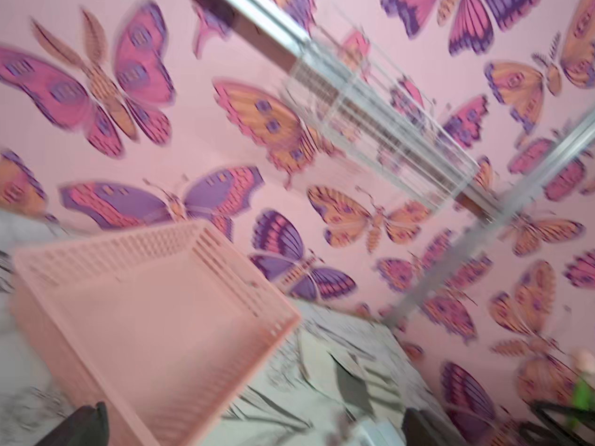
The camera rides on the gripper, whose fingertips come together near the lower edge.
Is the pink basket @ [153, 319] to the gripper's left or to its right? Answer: left
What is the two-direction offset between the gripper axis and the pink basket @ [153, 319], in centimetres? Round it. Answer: left by 15; down by 21
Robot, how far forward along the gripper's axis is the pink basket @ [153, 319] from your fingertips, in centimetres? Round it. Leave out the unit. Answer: 30
